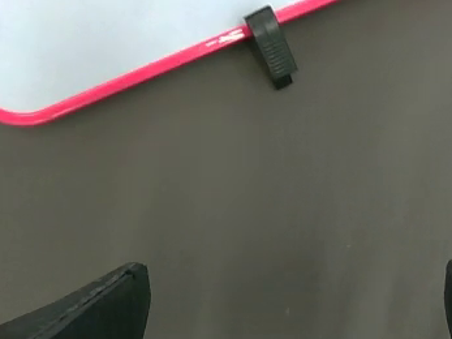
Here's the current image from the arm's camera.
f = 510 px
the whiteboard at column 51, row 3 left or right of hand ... Left
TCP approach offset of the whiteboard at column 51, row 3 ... 12.4 centimeters
